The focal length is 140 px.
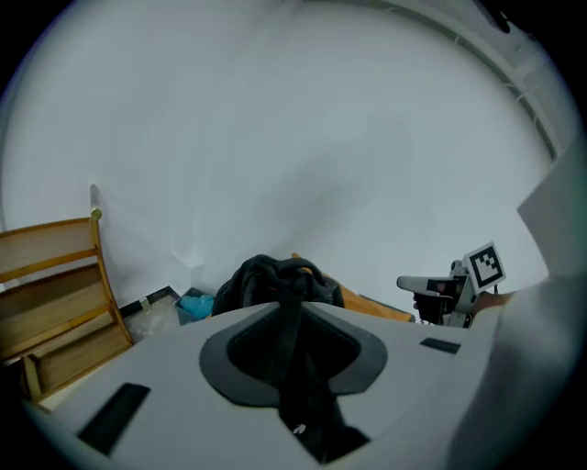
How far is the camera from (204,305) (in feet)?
1.93

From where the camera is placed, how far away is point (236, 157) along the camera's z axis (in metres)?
0.59

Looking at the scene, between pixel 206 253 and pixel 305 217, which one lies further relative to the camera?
pixel 206 253

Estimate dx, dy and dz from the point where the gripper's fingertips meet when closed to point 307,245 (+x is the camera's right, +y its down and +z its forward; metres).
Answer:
(0.058, -0.006, 0.497)

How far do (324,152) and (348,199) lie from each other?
0.22 m

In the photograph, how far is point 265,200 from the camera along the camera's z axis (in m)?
0.61

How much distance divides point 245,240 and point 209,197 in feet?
0.99

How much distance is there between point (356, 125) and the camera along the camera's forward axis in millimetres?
460

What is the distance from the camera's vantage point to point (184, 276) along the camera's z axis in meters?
0.69

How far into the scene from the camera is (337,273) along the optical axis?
60.0 cm

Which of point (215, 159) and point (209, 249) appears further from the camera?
point (209, 249)

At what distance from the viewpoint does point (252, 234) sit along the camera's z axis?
0.65 metres

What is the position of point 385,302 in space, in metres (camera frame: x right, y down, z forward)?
(0.461, 0.337, 0.574)

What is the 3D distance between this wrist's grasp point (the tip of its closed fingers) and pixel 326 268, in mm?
527

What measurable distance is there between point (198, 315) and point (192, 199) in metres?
0.61

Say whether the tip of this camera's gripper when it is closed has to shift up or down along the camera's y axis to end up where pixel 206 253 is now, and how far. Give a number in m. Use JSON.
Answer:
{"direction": "down", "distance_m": 0.058}

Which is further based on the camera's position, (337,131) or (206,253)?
(206,253)

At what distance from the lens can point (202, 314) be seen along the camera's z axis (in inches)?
21.51

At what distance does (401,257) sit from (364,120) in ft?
2.02

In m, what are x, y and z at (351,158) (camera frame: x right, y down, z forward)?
(0.240, -0.312, 0.498)

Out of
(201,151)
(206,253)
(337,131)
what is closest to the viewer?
(337,131)

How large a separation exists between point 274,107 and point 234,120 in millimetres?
212

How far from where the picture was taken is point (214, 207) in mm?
663

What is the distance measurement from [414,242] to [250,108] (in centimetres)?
98.3

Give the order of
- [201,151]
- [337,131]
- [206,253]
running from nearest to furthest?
[337,131]
[201,151]
[206,253]

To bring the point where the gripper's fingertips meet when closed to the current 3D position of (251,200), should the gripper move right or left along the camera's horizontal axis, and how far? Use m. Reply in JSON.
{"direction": "left", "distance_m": 0.198}

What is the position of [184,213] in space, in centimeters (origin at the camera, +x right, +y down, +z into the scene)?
(-62.2, -12.4, 67.8)
